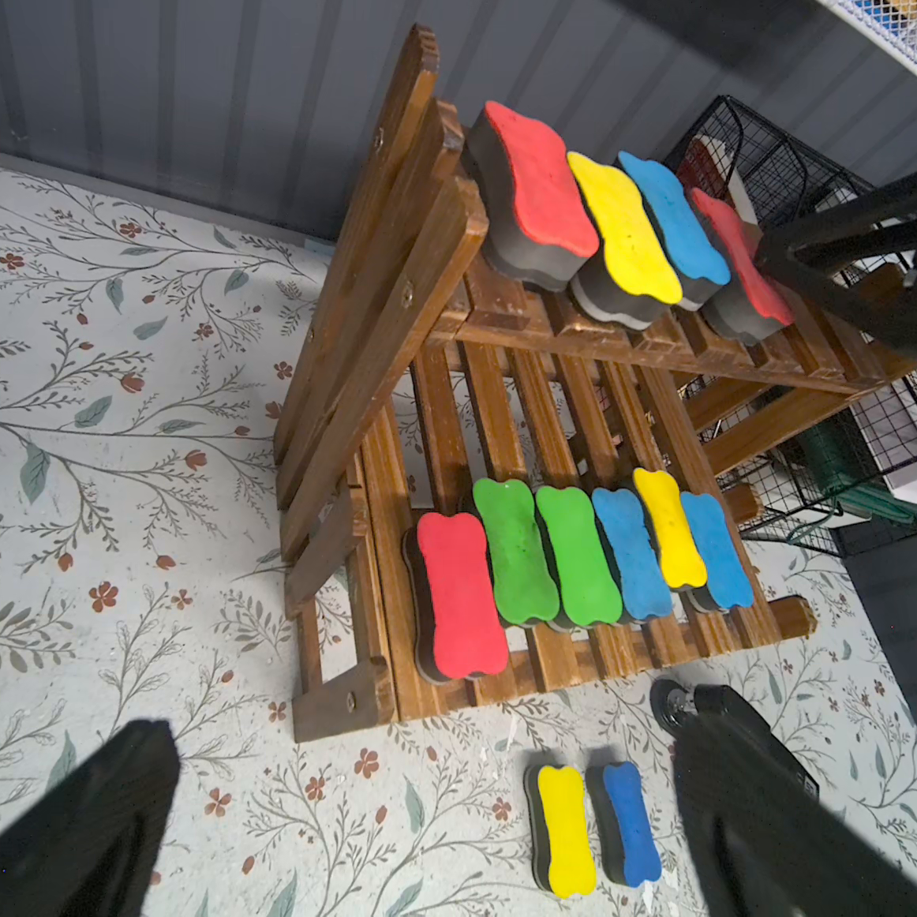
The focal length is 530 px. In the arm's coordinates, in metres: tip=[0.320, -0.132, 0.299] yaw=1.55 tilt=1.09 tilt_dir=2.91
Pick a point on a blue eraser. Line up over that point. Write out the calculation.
Blue eraser: at (619, 510)
Going straight down, the gripper lands at: (235, 793)
Error right in the image ≈ 0.169 m
Error up in the image ≈ 0.126 m
Image right, in the arm's axes = (cos(yaw), sin(yaw)) = (cos(1.55), sin(1.55)) = (0.021, 1.000)
Image up, in the arm's axes = (-sin(yaw), cos(yaw)) = (-1.000, 0.021)
Move = error right × image right + error up × image up = 0.169 × (0.021, 1.000) + 0.126 × (-1.000, 0.021) = (-0.122, 0.172) m
Goal = tip + move = (0.320, -0.132) + (-0.122, 0.172) = (0.198, 0.040) m
Length of the move = √((-0.122)² + 0.172²) = 0.211 m
Lined up before moving (within 0.02 m)? 0.211 ≥ 0.02, so no
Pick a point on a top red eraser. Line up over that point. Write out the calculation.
Top red eraser: at (546, 198)
Going straight down, the gripper lands at: (235, 793)
Error right in the image ≈ 0.041 m
Error up in the image ≈ 0.154 m
Image right, in the arm's axes = (cos(yaw), sin(yaw)) = (cos(1.55), sin(1.55)) = (0.021, 1.000)
Image up, in the arm's axes = (-sin(yaw), cos(yaw)) = (-1.000, 0.021)
Move = error right × image right + error up × image up = 0.041 × (0.021, 1.000) + 0.154 × (-1.000, 0.021) = (-0.153, 0.044) m
Goal = tip + move = (0.320, -0.132) + (-0.153, 0.044) = (0.167, -0.088) m
Length of the move = √((-0.153)² + 0.044²) = 0.159 m
Lined up before moving (within 0.02 m)? 0.159 ≥ 0.02, so no
